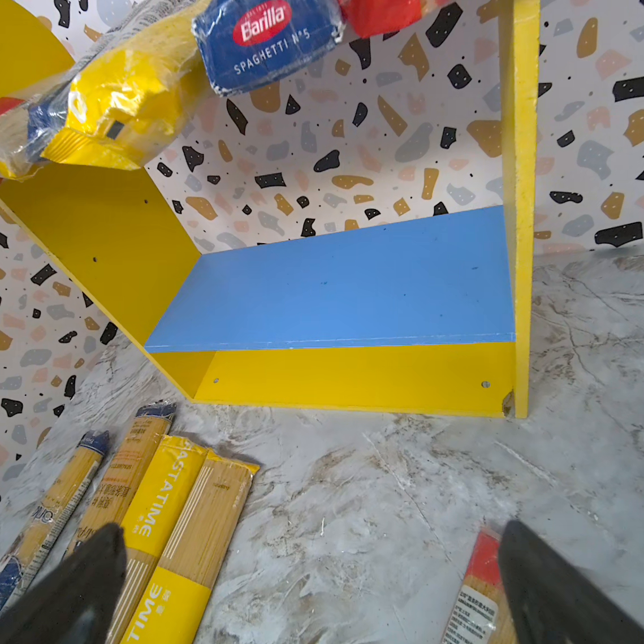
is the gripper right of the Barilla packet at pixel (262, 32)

Yes.

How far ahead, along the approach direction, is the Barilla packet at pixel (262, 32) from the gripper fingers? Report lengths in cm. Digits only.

15

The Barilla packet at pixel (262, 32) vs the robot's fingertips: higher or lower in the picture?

Higher.

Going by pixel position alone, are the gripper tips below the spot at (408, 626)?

No.

